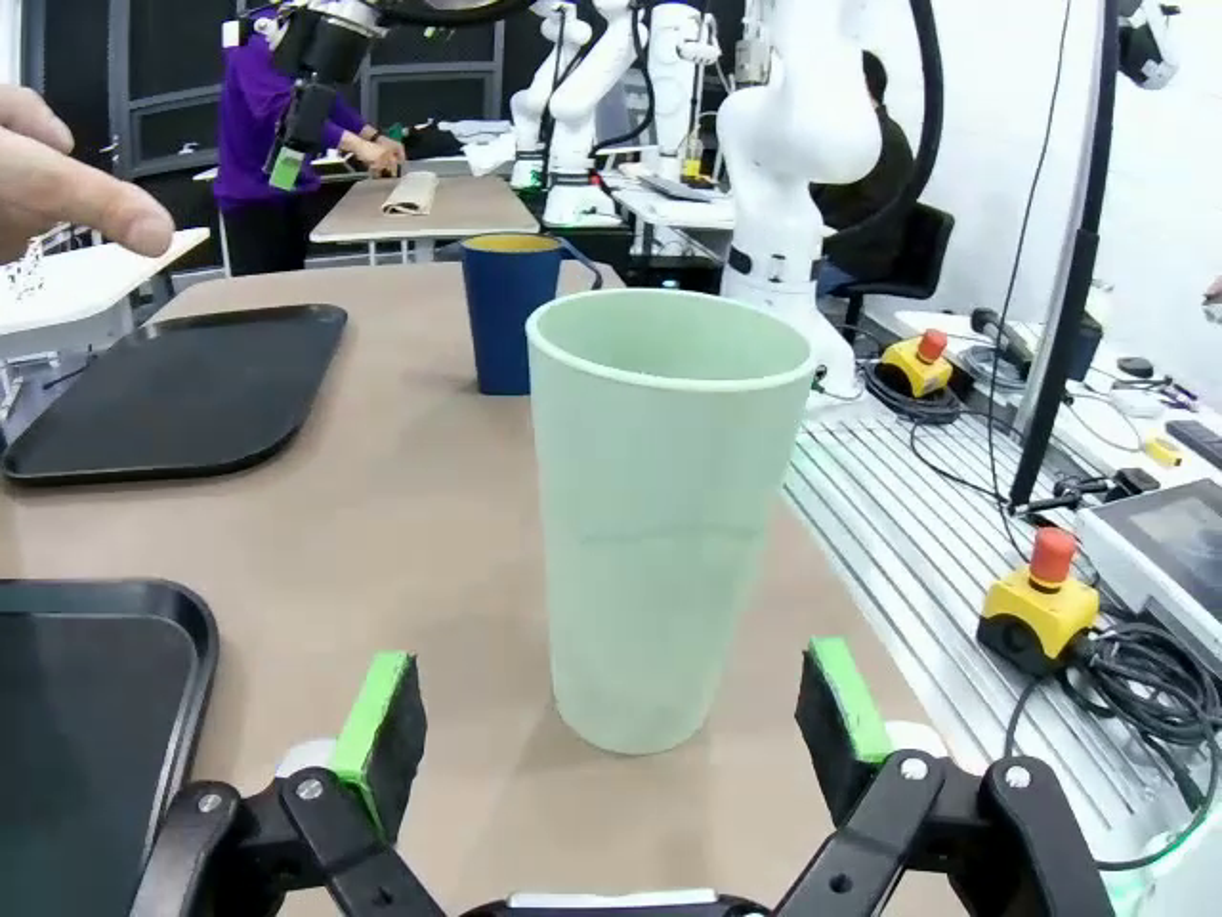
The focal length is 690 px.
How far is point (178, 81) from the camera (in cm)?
345.3
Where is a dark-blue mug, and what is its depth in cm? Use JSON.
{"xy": [510, 268], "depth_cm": 47.3}
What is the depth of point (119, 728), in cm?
22.5
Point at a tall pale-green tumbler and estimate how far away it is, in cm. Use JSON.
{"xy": [669, 400], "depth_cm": 16.8}
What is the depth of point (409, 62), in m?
3.891
